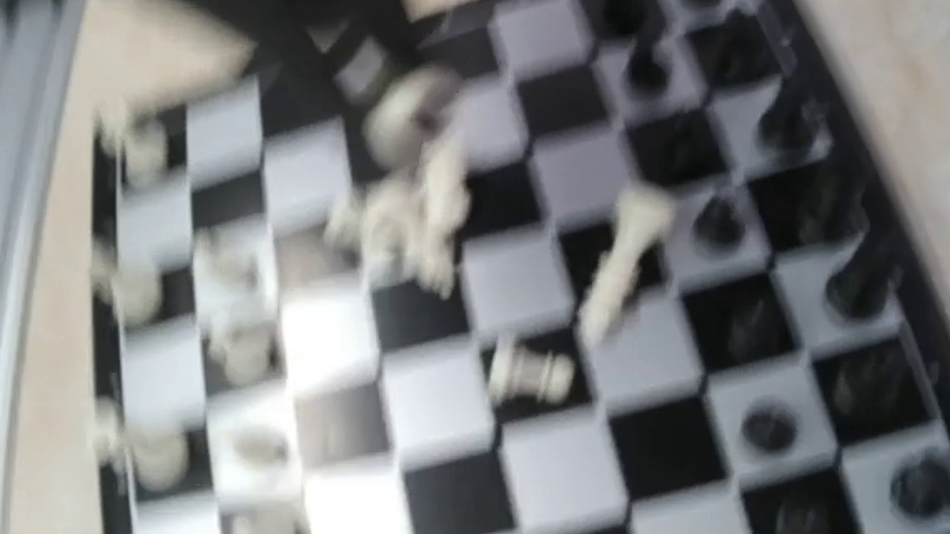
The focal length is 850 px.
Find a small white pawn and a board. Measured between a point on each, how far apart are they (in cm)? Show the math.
Small white pawn: at (519, 371), depth ≈ 24.8 cm
Board: at (638, 476), depth ≈ 24.1 cm
Gap across the image ≈ 4.6 cm
Depth gap = 24.8 - 24.1 = 0.7 cm
Distance = √(gap across the image² + depth gap²) = √(4.6² + 0.7²) = 4.7 cm
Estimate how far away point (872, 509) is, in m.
0.224
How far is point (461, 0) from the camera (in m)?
0.320
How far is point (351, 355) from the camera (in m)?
0.273
